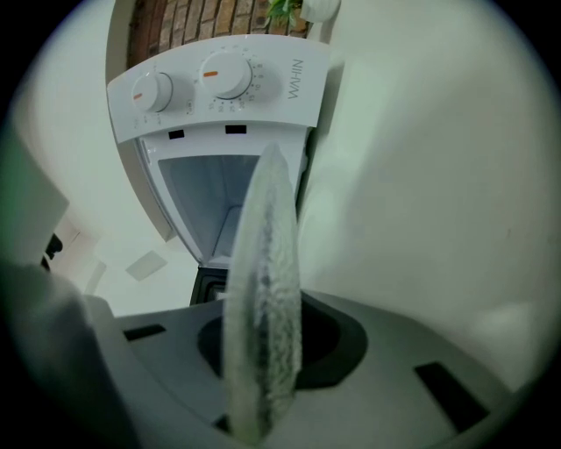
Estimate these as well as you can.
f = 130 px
Question: Pick the nearer of the point at (286, 146) and the point at (192, 300). Use a full sentence.
Answer: In the depth comparison of the point at (286, 146) and the point at (192, 300), the closer one is the point at (286, 146).

Question: Depth estimate for the point at (206, 269), please. Roughly is fine. Use a full sentence.
Answer: Judging by eye, the point at (206, 269) is 32 centimetres from the camera.

Question: Which of the point at (181, 203) and the point at (186, 265) is the camera farther from? Use a full sentence.
Answer: Of the pair the point at (181, 203) and the point at (186, 265), the one farther out is the point at (186, 265).

Question: Does the point at (206, 150) or the point at (224, 124) sit farther from the camera? Use a full sentence.
Answer: Between the point at (206, 150) and the point at (224, 124), the object deeper in the scene is the point at (206, 150).

